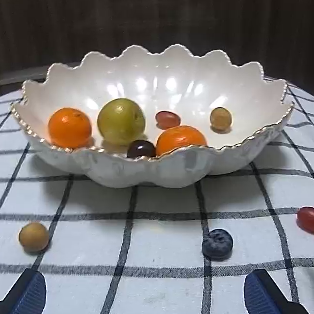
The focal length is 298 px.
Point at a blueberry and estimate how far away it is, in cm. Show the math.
Location: (218, 243)
Endpoints: (217, 228), (217, 261)
Span in the image = 261 - 228 = 33 px
Physical span ≈ 2.3 cm
Depth = focal length * physical span / span in the image = 298 * 2.3 / 33 = 20.8 cm
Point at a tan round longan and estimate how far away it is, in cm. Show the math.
Location: (34, 237)
Endpoints: (26, 224), (43, 253)
Span in the image = sqrt((43 - 26)^2 + (253 - 224)^2) = 34 px
Physical span ≈ 2.4 cm
Depth = focal length * physical span / span in the image = 298 * 2.4 / 34 = 21.0 cm
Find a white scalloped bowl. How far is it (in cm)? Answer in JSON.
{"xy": [251, 155], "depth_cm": 22.5}
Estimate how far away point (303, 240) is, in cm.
20.6
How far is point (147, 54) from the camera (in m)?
0.395
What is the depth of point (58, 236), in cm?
22.5
